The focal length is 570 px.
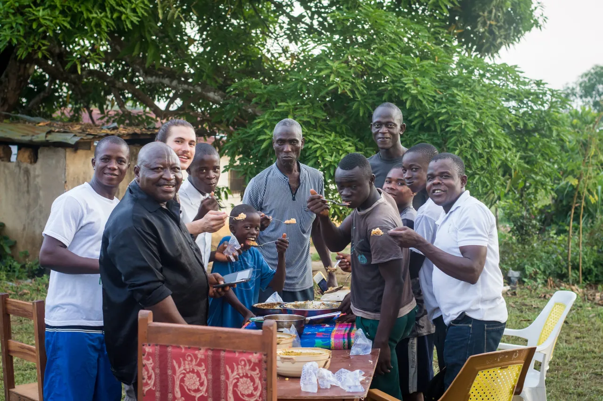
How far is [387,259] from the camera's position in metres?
2.96

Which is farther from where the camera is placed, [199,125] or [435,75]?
[199,125]

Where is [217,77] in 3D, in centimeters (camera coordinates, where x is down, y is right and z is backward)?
(-217, -147, -1005)

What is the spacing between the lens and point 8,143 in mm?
10141

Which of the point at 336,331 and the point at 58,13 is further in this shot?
the point at 58,13

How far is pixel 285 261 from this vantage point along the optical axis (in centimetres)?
414

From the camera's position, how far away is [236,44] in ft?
32.3

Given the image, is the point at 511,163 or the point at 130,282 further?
the point at 511,163

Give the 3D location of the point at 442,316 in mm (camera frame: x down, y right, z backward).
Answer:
(665, 809, -3285)

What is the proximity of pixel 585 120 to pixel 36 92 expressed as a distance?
462 inches

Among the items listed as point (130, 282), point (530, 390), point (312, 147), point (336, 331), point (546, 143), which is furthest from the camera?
point (546, 143)

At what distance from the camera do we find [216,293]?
3.24 m

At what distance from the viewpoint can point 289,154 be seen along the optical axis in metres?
4.25

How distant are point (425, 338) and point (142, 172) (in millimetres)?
2108

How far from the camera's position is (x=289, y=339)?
9.23 feet

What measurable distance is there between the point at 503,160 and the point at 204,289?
21.6 ft

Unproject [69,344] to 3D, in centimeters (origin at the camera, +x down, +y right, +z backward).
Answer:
(77, -123, -304)

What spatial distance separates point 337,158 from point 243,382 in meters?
5.52

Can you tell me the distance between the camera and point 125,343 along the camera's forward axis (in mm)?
2604

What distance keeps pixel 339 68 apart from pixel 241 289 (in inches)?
183

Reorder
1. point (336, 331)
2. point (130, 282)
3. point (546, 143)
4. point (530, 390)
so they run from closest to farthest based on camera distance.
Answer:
point (130, 282), point (336, 331), point (530, 390), point (546, 143)

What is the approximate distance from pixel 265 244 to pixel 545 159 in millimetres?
6541

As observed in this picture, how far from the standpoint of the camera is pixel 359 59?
8016 millimetres
